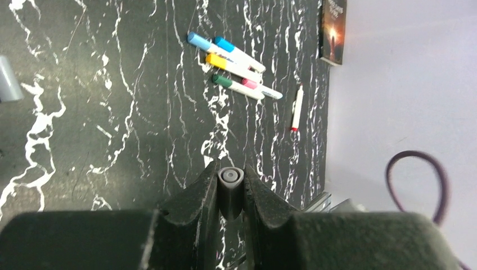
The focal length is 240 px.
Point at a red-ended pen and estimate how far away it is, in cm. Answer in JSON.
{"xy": [298, 101], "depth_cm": 55.5}
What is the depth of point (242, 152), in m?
0.405
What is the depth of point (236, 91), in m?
0.380
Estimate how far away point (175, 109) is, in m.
0.291
